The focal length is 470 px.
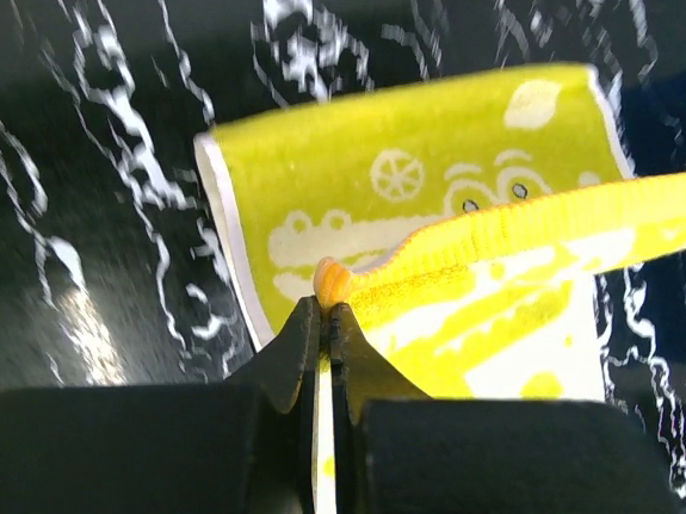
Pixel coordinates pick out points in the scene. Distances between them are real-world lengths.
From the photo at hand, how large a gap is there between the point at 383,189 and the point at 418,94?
0.196 feet

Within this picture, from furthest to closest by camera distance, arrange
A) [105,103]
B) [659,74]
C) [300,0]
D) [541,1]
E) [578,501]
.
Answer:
[659,74] > [541,1] > [300,0] > [105,103] > [578,501]

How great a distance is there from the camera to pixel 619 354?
36.8 centimetres

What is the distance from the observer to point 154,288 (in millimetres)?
242

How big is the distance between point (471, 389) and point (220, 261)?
0.188 m

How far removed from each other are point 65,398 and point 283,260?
0.709 ft

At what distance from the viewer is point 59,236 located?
0.735ft

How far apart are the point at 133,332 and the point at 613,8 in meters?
0.380

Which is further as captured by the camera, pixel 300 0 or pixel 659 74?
pixel 659 74

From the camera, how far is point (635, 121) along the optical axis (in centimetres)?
34.7

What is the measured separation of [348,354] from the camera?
0.098m

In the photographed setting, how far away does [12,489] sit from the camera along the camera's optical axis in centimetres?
3.0

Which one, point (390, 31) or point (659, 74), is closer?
point (390, 31)

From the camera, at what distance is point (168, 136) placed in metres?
0.237

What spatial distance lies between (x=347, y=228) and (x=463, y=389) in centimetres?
14.4

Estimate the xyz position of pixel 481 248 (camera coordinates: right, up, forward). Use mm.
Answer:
(59, 4, 199)

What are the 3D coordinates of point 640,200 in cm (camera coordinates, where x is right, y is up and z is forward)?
(14.1, 2.7, 22.1)

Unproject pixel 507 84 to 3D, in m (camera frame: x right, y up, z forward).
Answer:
(0.099, 0.104, 0.280)

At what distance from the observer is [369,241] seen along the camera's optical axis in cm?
25.7

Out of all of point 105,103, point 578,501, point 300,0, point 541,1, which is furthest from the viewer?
point 541,1

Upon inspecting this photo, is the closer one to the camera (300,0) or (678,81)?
(300,0)

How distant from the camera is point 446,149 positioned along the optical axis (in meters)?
0.268

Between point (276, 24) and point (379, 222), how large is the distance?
12.1 centimetres
